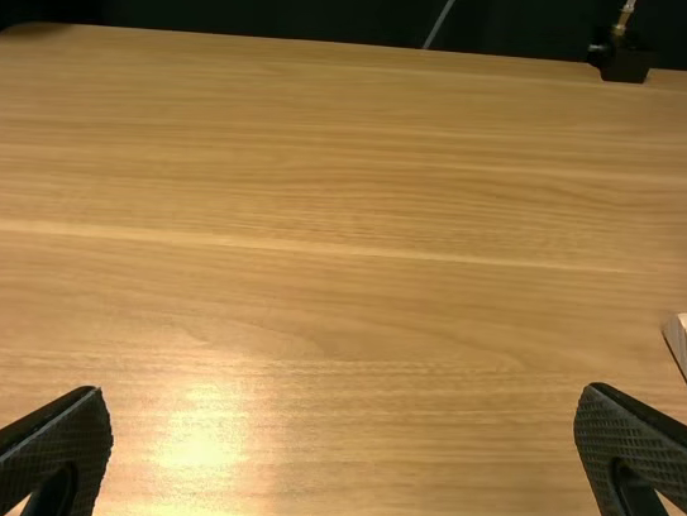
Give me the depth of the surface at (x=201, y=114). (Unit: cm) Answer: 42.9 centimetres.
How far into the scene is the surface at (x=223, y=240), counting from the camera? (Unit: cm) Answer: 31.3 centimetres.
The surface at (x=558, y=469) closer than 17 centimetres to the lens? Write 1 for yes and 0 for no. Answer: 0
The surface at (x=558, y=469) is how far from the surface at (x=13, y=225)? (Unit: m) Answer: 0.339 metres.
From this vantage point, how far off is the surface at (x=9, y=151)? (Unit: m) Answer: 0.371 metres.
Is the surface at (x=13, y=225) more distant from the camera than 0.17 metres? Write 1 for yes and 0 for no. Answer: 1
